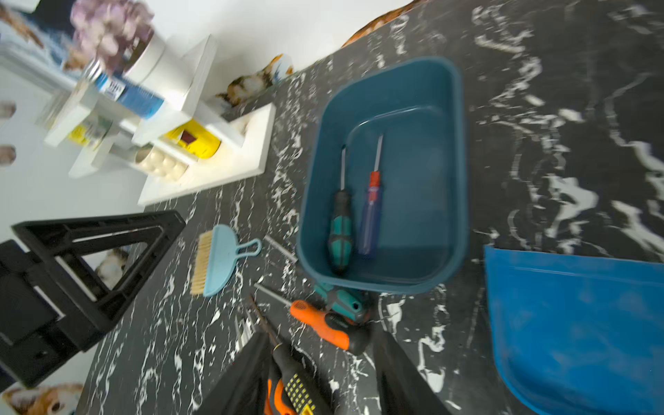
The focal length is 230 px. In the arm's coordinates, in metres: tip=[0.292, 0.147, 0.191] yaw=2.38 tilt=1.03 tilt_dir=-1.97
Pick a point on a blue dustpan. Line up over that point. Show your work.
Blue dustpan: pixel (577, 310)
Spot straight below the gripper: (412, 339)
Offset right in the picture ≈ 0.128 m
Offset up in the picture ≈ 0.021 m
Picture right, in the arm's axes = (cos(yaw), sin(yaw)) = (cos(2.38), sin(2.38)) = (-0.724, 0.690)
Picture up, in the arm's axes = (-sin(yaw), cos(yaw)) = (-0.690, -0.724)
Move = offset right × picture right + offset up × picture up = 0.128 × (-0.724, 0.690) + 0.021 × (-0.690, -0.724) = (-0.107, 0.073) m
New position = tip + move = (0.292, 0.147) + (-0.107, 0.073) = (0.185, 0.220) m
Length of the move = √((-0.107)² + 0.073²) = 0.130 m
Already lined up (within 0.02 m)? 0.130 ≥ 0.02, so no
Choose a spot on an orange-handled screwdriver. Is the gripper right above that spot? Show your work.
Orange-handled screwdriver: pixel (349, 336)
Spot straight below the gripper: (412, 339)
Offset right in the picture ≈ -0.056 m
Offset up in the picture ≈ 0.003 m
Picture right, in the arm's axes = (cos(yaw), sin(yaw)) = (cos(2.38), sin(2.38)) = (-0.724, 0.690)
Picture up, in the arm's axes = (-sin(yaw), cos(yaw)) = (-0.690, -0.724)
Move = offset right × picture right + offset up × picture up = -0.056 × (-0.724, 0.690) + 0.003 × (-0.690, -0.724) = (0.038, -0.041) m
New position = tip + move = (0.292, 0.147) + (0.038, -0.041) = (0.330, 0.106) m
Length of the move = √(0.038² + (-0.041)²) = 0.056 m
Lined up (within 0.02 m)? 0.056 ≥ 0.02, so no
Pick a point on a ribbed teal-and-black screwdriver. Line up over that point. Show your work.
Ribbed teal-and-black screwdriver: pixel (340, 241)
Spot straight below the gripper: (412, 339)
Offset right in the picture ≈ -0.060 m
Offset up in the picture ≈ 0.096 m
Picture right, in the arm's axes = (cos(yaw), sin(yaw)) = (cos(2.38), sin(2.38)) = (-0.724, 0.690)
Picture up, in the arm's axes = (-sin(yaw), cos(yaw)) = (-0.690, -0.724)
Move = offset right × picture right + offset up × picture up = -0.060 × (-0.724, 0.690) + 0.096 × (-0.690, -0.724) = (-0.023, -0.111) m
New position = tip + move = (0.292, 0.147) + (-0.023, -0.111) = (0.269, 0.036) m
Length of the move = √((-0.023)² + (-0.111)²) = 0.113 m
Already lined up (within 0.02 m)? 0.113 ≥ 0.02, so no
